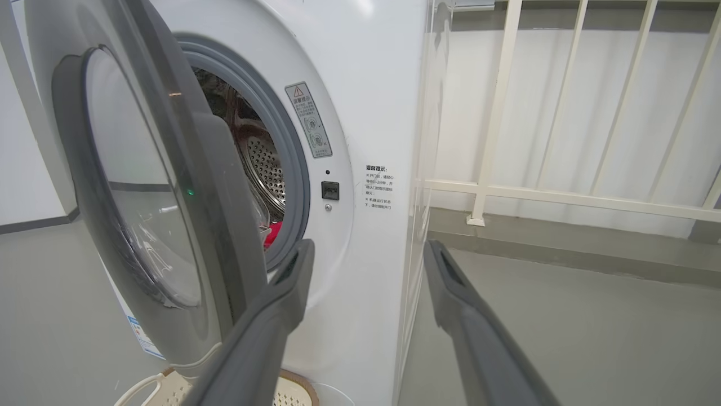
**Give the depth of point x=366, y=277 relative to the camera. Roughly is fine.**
35 centimeters

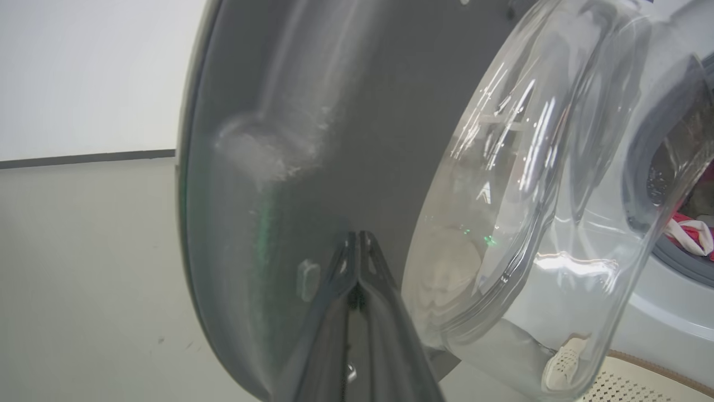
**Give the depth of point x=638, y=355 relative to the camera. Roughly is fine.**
45 centimeters

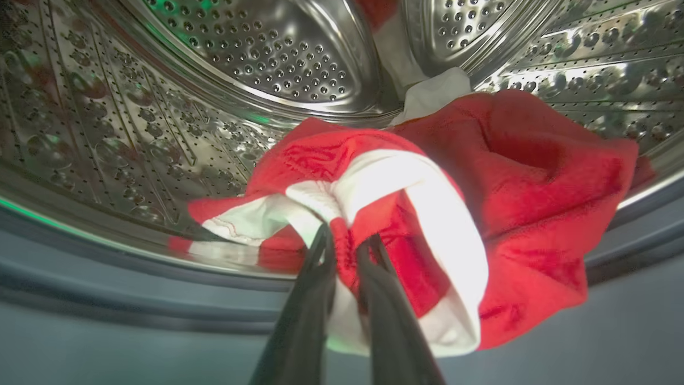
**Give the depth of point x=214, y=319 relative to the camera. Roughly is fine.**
15 centimeters

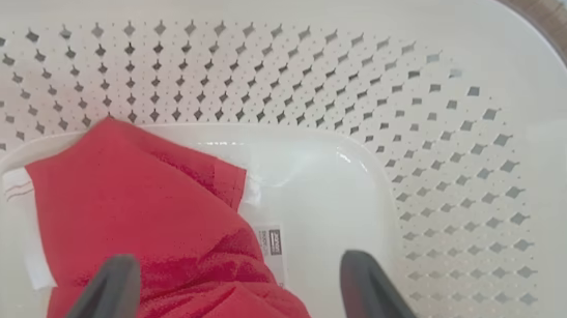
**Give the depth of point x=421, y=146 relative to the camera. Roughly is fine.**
25 centimeters

